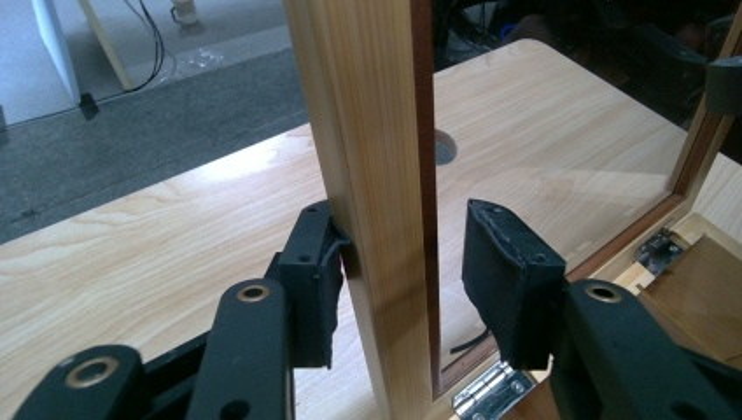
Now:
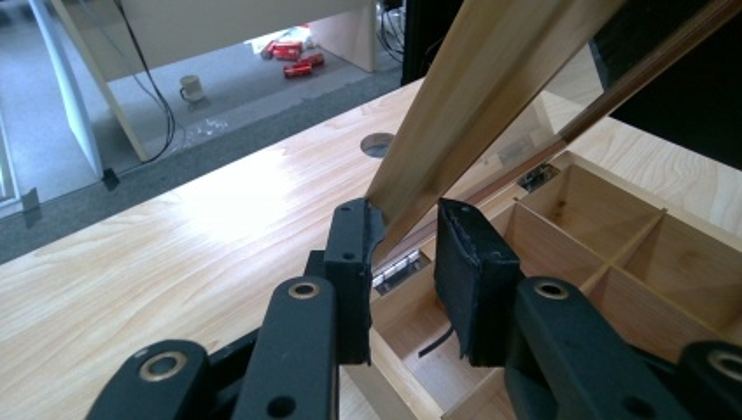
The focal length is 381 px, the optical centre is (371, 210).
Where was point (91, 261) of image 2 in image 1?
[60, 277]
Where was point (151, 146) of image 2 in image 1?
[136, 72]
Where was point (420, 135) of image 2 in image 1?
moved
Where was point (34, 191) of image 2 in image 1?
[1, 110]
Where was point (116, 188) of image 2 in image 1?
[95, 117]
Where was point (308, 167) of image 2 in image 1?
hidden
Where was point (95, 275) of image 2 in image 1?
[64, 299]
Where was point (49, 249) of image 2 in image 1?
[3, 252]
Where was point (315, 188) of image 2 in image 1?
hidden
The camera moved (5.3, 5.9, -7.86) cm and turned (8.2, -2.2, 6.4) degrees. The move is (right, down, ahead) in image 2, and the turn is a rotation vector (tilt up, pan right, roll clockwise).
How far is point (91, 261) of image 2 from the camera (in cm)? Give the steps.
Same point in image 1: (60, 277)
Lens distortion: small
Without the rotation = (60, 277) rotated by (-8.2, 2.2, -6.4) degrees = (84, 367)
Disparity in y = 367 − 261 = 106 px
Pixels from centre = 367 − 210 = 157 px
Depth = (focal length × move down − pixels from centre × move ahead) ÷ disparity = (381 × 5.9 − 157 × (-7.86)) ÷ 106 = (2247.9 − (-1234.02)) ÷ 106 = 3481.92 ÷ 106 = 32.8 cm
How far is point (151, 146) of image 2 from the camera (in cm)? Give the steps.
Same point in image 1: (136, 72)
Lens distortion: small
Without the rotation = (136, 72) rotated by (-8.2, 2.2, -6.4) degrees = (153, 158)
Disparity in y = 158 − 146 = 12 px
Pixels from centre = 158 − 210 = -52 px
Depth = (focal length × move down − pixels from centre × move ahead) ÷ disparity = (381 × 5.9 − (-52) × (-7.86)) ÷ 12 = (2247.9 − 408.72) ÷ 12 = 1839.18 ÷ 12 = 153.3 cm
